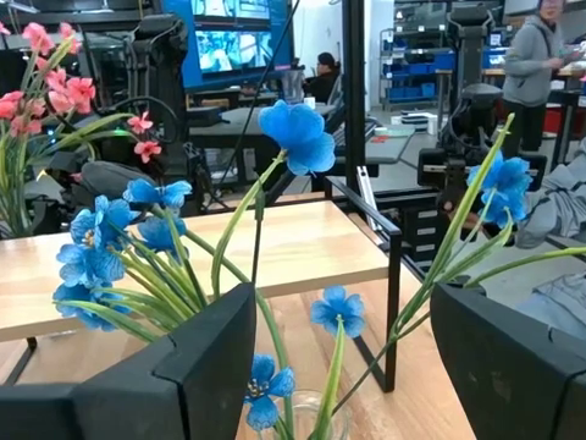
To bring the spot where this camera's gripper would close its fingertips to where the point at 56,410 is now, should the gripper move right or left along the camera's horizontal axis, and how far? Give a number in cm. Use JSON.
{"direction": "left", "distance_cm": 3.5}

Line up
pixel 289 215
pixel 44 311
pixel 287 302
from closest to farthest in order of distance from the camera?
1. pixel 44 311
2. pixel 289 215
3. pixel 287 302

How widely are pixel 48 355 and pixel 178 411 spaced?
1.777 feet

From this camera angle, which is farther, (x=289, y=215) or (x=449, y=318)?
(x=289, y=215)

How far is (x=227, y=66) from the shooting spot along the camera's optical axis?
1.349m

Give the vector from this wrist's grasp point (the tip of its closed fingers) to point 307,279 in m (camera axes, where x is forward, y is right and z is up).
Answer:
(0.233, -0.001, -0.031)

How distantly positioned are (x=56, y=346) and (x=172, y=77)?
1.599 ft

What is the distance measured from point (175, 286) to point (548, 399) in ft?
0.574

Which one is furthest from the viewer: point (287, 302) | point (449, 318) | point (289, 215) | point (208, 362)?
point (287, 302)

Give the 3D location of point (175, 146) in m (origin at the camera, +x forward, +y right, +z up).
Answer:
(0.759, -0.224, 0.140)

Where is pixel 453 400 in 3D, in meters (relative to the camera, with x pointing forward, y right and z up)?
(0.389, 0.162, -0.182)

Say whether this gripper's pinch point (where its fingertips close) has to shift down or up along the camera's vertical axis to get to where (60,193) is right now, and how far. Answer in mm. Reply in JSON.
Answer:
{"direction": "up", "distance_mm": 57}

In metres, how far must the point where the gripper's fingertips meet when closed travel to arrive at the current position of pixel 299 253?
0.279

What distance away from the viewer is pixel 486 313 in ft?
0.265

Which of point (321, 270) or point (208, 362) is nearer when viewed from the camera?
point (208, 362)

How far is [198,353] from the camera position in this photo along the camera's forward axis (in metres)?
0.067

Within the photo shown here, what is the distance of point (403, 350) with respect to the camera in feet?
1.516

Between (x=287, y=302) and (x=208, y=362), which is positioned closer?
(x=208, y=362)

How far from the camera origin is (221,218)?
0.504m

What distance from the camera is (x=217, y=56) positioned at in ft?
4.263

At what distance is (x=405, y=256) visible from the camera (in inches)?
27.03

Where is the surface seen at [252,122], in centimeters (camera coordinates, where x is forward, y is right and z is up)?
(129.3, -13.2, 31.5)

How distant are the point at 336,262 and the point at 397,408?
0.161 metres

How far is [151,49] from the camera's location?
26.42 inches

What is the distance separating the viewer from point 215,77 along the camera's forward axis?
4.289 ft

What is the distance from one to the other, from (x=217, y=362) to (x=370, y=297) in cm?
52.1

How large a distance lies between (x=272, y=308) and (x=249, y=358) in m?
0.477
